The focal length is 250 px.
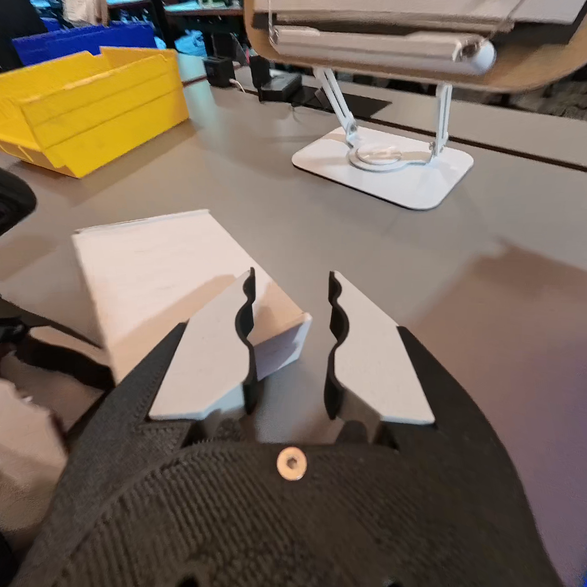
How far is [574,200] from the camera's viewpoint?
28.7 centimetres

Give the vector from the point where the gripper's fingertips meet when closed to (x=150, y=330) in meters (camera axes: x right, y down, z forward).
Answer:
(-0.080, 0.035, -0.015)

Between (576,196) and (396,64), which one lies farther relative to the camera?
(576,196)

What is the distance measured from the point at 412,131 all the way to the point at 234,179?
0.32 m

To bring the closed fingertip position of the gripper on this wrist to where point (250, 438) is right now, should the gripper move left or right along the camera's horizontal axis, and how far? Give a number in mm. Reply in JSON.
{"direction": "left", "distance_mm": 29}

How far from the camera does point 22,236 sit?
316 mm

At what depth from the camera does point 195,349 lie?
81 millimetres

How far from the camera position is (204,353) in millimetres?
79

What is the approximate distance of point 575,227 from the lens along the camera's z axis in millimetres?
261

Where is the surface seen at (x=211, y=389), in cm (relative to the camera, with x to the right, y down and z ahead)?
(-2.3, 2.7, 6.8)

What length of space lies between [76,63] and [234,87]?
329 mm

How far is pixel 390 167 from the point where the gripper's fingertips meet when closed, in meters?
0.28

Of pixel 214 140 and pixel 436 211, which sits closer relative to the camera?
pixel 436 211

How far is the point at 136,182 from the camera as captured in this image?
0.38m

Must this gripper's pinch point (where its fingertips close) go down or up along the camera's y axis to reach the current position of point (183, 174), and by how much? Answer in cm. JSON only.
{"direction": "up", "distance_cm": 17.3}

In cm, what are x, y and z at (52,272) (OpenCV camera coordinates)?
(-26.7, -2.4, 27.3)

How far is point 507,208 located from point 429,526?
361 mm

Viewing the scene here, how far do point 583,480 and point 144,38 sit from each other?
3.666ft

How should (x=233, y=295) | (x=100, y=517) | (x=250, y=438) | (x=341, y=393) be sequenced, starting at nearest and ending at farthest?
(x=100, y=517), (x=341, y=393), (x=233, y=295), (x=250, y=438)

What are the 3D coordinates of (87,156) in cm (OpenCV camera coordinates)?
(-32.6, -21.7, 39.0)

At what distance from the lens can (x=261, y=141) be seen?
44.1 cm

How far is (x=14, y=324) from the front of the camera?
0.534 feet

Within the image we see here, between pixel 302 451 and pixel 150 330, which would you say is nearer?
pixel 302 451

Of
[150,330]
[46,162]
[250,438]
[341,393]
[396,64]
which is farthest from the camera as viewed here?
[46,162]

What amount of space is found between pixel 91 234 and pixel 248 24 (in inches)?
12.02

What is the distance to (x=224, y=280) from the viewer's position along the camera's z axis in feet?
0.54

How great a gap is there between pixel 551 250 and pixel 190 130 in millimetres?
595
